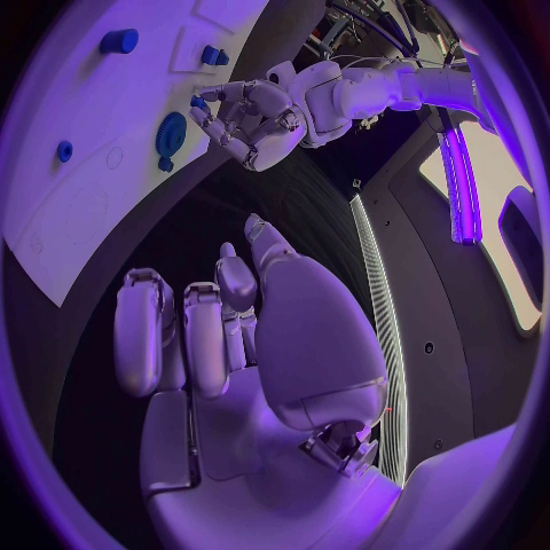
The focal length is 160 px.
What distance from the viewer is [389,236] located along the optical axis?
1.860 m

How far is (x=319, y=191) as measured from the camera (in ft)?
6.413

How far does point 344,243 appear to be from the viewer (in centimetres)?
183.0

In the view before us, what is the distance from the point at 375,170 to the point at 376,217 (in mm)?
1073

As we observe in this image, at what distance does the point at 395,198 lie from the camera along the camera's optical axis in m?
1.917

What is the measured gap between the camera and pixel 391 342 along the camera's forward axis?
1.324 meters

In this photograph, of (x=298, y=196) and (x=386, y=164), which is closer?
(x=298, y=196)

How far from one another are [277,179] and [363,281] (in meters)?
1.491

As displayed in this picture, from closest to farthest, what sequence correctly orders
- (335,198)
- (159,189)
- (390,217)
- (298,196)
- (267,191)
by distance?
(159,189) → (267,191) → (298,196) → (390,217) → (335,198)

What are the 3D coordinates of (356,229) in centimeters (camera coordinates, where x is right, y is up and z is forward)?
(161.7, 67.5, 258.2)

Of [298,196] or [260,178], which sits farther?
[298,196]

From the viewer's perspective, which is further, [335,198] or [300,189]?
[335,198]

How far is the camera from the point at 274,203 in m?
1.126

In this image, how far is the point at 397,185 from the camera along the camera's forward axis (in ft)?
6.349

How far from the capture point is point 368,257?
2.125 meters

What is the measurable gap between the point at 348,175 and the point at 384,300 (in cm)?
221.2

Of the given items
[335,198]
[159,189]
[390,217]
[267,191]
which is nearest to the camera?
[159,189]

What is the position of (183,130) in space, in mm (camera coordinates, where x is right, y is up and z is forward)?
(-136, 182, 178)

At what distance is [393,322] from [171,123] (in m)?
2.066

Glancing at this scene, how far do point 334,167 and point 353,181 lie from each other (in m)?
0.516

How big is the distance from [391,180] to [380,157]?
621mm

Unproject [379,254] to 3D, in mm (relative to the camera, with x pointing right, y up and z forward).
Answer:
(1602, 232, 1925)

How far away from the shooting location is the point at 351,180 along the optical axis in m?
2.761
